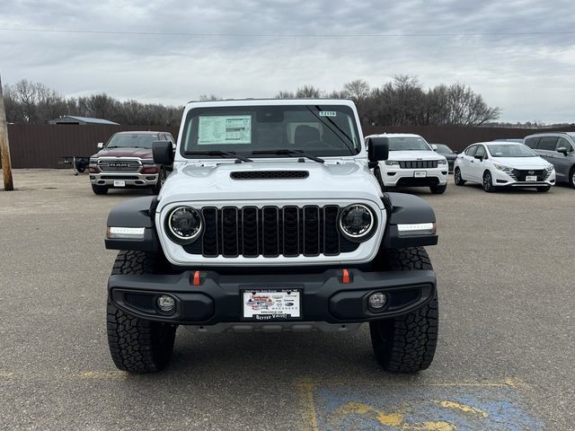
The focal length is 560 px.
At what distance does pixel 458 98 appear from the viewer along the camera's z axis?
7483 cm

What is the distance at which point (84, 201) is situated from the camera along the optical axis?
45.2ft

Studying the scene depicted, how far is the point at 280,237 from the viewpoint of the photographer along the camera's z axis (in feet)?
10.6

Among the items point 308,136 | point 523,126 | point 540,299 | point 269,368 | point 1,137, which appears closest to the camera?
point 269,368

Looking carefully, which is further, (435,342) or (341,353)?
(341,353)

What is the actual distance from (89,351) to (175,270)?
120 centimetres

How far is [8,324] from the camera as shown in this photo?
4.64 metres

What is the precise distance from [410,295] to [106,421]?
186cm

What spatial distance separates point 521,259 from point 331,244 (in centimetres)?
476

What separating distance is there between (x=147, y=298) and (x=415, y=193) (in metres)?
13.5

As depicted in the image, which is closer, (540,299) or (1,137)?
(540,299)

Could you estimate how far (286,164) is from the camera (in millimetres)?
4051

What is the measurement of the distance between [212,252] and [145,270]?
490 millimetres

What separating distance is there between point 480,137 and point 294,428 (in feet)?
117

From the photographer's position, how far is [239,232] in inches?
126

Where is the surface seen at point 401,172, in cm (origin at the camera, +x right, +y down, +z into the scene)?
(285, -107, 1420)

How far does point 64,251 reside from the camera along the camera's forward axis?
7.63 m

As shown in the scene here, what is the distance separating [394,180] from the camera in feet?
46.8

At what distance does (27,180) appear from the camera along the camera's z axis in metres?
21.1

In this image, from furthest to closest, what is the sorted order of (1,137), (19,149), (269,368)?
(19,149)
(1,137)
(269,368)

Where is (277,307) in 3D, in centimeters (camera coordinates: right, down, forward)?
(-6, 51, 306)

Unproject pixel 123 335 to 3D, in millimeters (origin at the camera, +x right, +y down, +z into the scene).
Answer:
(-1015, 742, 3394)
